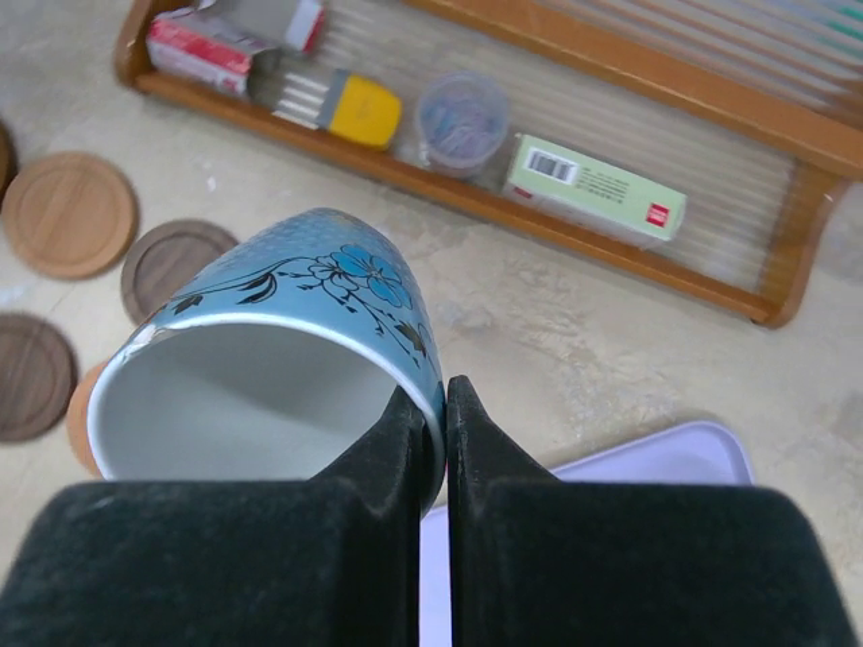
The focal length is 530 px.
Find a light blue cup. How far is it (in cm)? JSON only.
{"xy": [271, 363], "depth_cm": 16.9}
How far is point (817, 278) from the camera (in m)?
0.404
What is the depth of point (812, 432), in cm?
39.7
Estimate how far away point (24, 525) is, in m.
0.361
